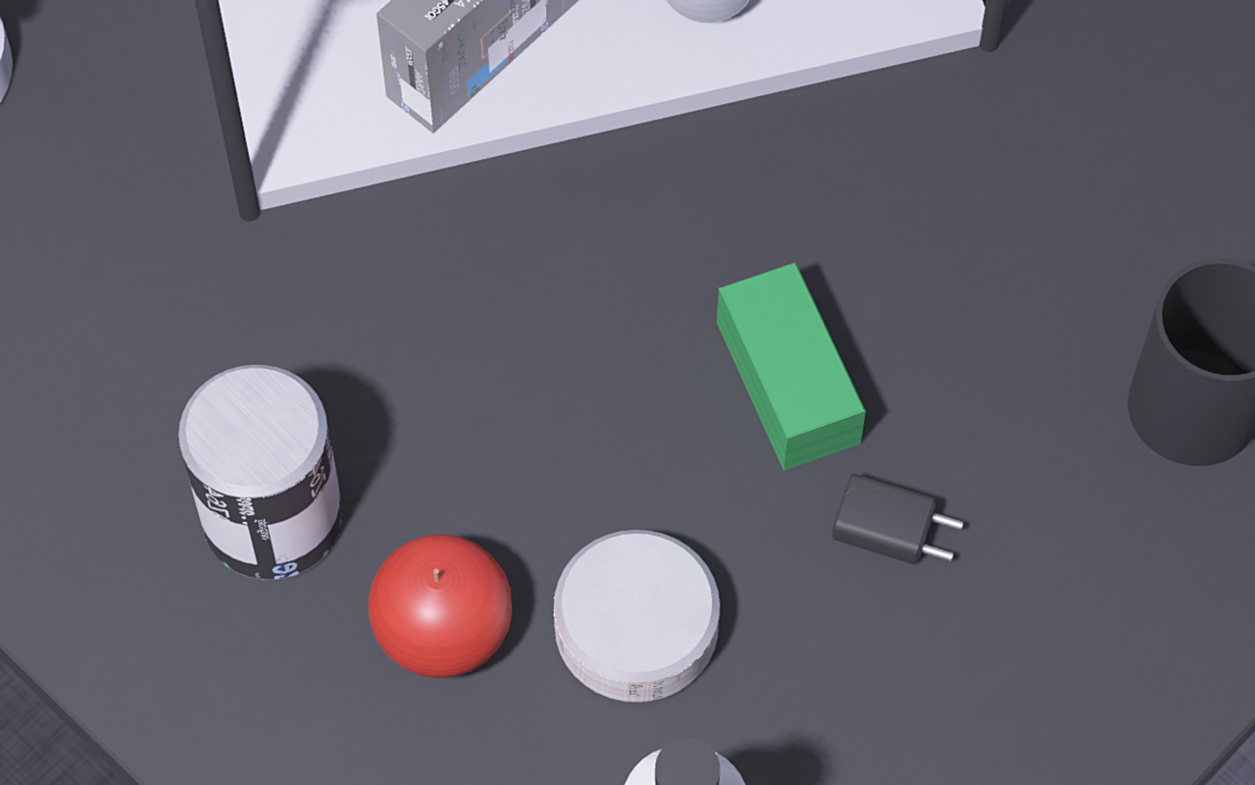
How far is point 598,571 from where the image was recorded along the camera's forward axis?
5.306ft

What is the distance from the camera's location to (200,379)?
1706 millimetres

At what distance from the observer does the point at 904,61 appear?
5.903 feet

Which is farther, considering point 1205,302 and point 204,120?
point 204,120

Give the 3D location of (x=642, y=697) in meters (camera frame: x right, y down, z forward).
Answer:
(0.008, 0.156, 1.612)

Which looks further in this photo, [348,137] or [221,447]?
[348,137]

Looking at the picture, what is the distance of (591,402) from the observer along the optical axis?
5.580 feet

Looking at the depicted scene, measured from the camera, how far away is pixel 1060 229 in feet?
5.745

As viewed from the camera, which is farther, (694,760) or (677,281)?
(677,281)

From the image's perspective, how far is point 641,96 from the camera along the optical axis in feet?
5.804

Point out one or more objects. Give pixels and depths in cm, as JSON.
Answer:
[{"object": "block", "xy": [790, 366], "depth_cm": 166.5}]

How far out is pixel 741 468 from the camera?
66.27 inches

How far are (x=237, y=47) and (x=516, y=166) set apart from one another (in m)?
0.173

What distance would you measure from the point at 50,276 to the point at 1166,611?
0.633 m

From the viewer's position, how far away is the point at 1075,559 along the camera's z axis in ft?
5.445

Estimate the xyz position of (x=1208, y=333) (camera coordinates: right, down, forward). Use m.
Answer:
(0.313, -0.032, 1.693)

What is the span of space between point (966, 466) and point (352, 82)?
40.8 centimetres

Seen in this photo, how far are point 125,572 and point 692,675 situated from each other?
0.304 metres
